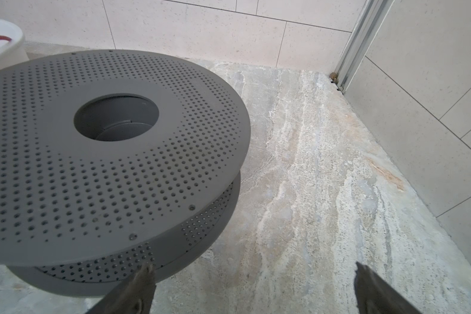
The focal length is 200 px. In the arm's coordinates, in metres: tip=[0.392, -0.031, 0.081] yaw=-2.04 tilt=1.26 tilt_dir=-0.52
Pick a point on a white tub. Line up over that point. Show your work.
White tub: at (12, 48)
Spot straight below the gripper: (234, 311)
Offset right in the image ≈ -0.215 m
Offset up in the image ≈ 0.168 m
Image right, in the arm's axes = (cos(yaw), sin(yaw)) = (cos(-2.04), sin(-2.04)) = (-0.452, -0.892)
Image up, in the arm's axes = (-sin(yaw), cos(yaw)) = (0.892, -0.452)
Move = offset right × image right + offset up × image up = -0.215 × (-0.452, -0.892) + 0.168 × (0.892, -0.452) = (0.247, 0.116) m
Target = tip + move = (0.392, -0.031) + (0.247, 0.116) = (0.639, 0.085) m
Distance to move = √(0.247² + 0.116²) = 0.273 m
Lined up already (within 0.02 m)? 0.273 ≥ 0.02, so no
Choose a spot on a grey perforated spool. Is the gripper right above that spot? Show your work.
Grey perforated spool: at (88, 278)
Spot straight below the gripper: (234, 311)
Offset right in the image ≈ -0.100 m
Offset up in the image ≈ 0.014 m
Image right, in the arm's axes = (cos(yaw), sin(yaw)) = (cos(-2.04), sin(-2.04)) = (-0.452, -0.892)
Image up, in the arm's axes = (-sin(yaw), cos(yaw)) = (0.892, -0.452)
Move = offset right × image right + offset up × image up = -0.100 × (-0.452, -0.892) + 0.014 × (0.892, -0.452) = (0.058, 0.083) m
Target = tip + move = (0.392, -0.031) + (0.058, 0.083) = (0.450, 0.052) m
Distance to move = √(0.058² + 0.083²) = 0.101 m
Lined up (within 0.02 m)? 0.101 ≥ 0.02, so no
